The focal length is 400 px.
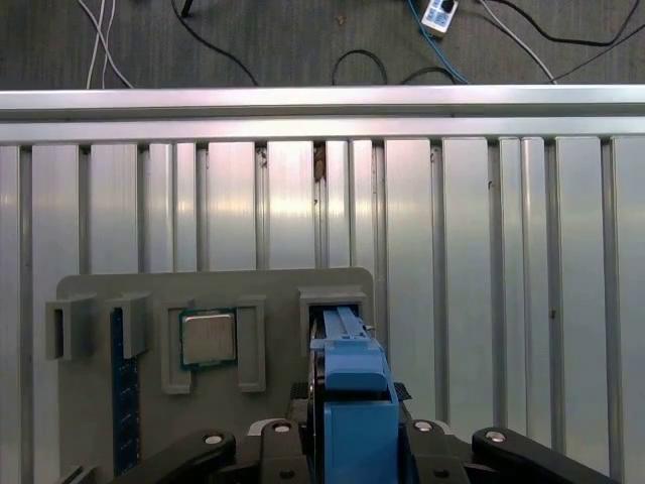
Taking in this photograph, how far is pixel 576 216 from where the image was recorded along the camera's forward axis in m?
0.275

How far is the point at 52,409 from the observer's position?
0.264 m

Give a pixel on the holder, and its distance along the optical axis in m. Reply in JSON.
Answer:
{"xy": [101, 287], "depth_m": 0.260}

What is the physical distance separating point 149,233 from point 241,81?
96.6 centimetres

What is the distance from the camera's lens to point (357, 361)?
0.125 metres

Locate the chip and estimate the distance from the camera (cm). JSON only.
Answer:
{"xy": [210, 337], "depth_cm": 25.1}

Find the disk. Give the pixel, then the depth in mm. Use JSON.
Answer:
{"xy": [353, 412], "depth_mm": 114}

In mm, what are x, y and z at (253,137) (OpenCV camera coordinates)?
(-45, -74, 273)

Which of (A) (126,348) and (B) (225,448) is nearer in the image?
(B) (225,448)

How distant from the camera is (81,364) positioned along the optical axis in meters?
0.258

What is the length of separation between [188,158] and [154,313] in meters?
0.105

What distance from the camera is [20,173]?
0.886ft

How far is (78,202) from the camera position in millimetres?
269

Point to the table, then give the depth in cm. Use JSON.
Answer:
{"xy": [505, 253], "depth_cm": 27.4}

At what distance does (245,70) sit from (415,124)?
3.210 feet

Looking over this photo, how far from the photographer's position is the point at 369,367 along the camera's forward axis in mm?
122

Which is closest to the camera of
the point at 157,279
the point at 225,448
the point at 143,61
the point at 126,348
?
the point at 225,448

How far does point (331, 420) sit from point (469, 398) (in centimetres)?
19.2

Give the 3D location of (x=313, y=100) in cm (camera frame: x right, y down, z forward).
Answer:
(-0.4, -10.0, 27.2)

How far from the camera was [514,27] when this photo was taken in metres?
1.137

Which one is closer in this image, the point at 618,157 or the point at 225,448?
the point at 225,448
